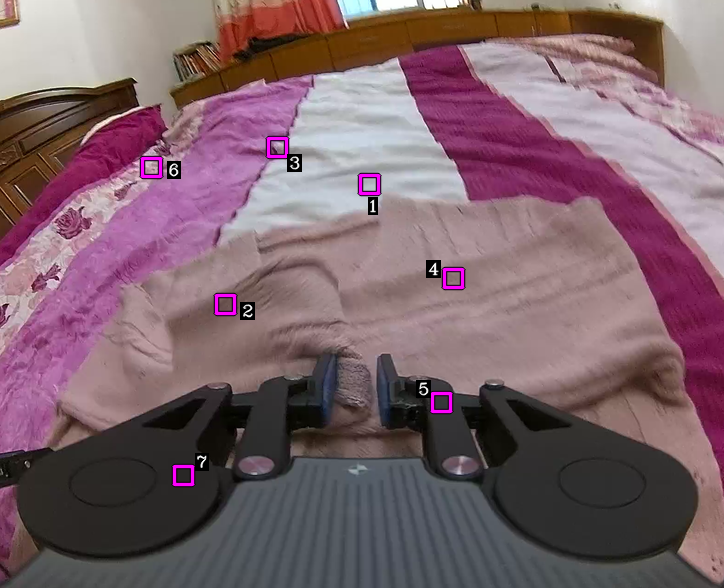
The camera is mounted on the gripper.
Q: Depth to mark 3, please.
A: 60.5 cm
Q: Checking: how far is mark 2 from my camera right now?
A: 18.3 cm
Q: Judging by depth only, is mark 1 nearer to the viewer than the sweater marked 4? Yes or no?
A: No
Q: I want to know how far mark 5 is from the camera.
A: 8.4 cm
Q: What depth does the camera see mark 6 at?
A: 96.3 cm
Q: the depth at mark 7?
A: 4.9 cm
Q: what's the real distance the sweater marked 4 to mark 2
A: 14.5 cm
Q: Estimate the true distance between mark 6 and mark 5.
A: 123.4 cm
